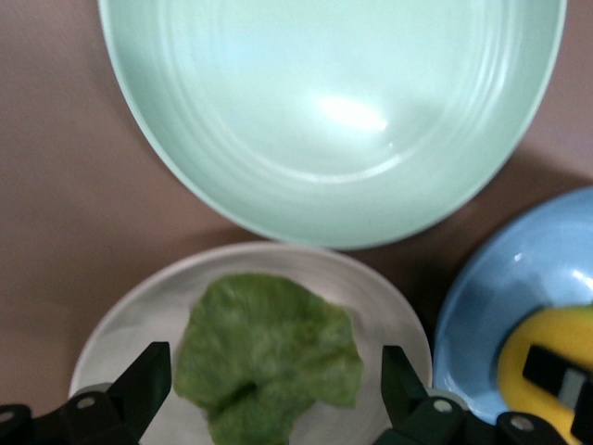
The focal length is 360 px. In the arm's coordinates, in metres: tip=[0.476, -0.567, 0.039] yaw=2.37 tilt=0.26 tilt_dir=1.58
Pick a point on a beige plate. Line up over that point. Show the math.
Beige plate: pixel (148, 306)
Going straight down, the gripper lands at: (271, 338)
Gap right in the picture: about -0.061 m
Gap up in the picture: about 0.016 m
Picture right, in the arm's axes = (cos(yaw), sin(yaw)) = (cos(2.37), sin(2.37)) = (-0.717, 0.697)
Picture up, in the arm's axes = (-sin(yaw), cos(yaw)) = (-0.697, -0.717)
Move = gap right * picture right + gap up * picture up = -0.061 * (-0.717, 0.697) + 0.016 * (-0.697, -0.717) = (0.033, -0.054) m
Goal = tip + move = (0.476, -0.567) + (0.033, -0.054) = (0.509, -0.621) m
Distance to move = sqrt(0.033^2 + (-0.054)^2) = 0.063 m
Lined up before the move (within 0.02 m)? 0.063 >= 0.02, so no
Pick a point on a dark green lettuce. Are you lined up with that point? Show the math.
Dark green lettuce: pixel (269, 361)
Going straight down, the gripper lands at: (271, 338)
Gap right in the picture: about -0.002 m
Gap up in the picture: about -0.012 m
Picture right, in the arm's axes = (cos(yaw), sin(yaw)) = (cos(2.37), sin(2.37)) = (-0.717, 0.697)
Picture up, in the arm's axes = (-sin(yaw), cos(yaw)) = (-0.697, -0.717)
Move = gap right * picture right + gap up * picture up = -0.002 * (-0.717, 0.697) + (-0.012) * (-0.697, -0.717) = (0.010, 0.007) m
Goal = tip + move = (0.476, -0.567) + (0.010, 0.007) = (0.486, -0.560) m
Distance to move = sqrt(0.010^2 + 0.007^2) = 0.012 m
Lined up (within 0.02 m)? 0.012 < 0.02, so yes
